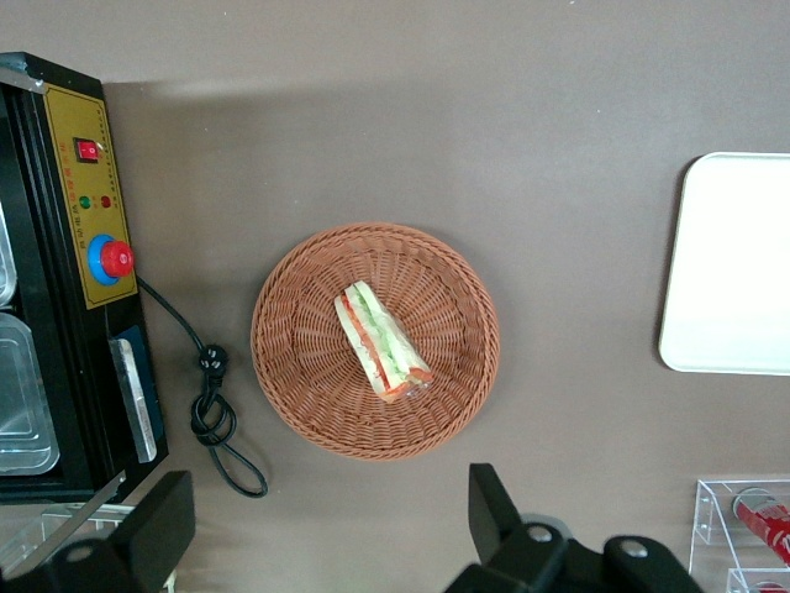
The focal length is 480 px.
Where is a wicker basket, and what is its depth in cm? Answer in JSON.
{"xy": [296, 394], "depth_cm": 60.3}
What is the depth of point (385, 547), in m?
0.682
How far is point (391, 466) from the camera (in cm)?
65.4
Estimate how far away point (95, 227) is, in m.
0.523
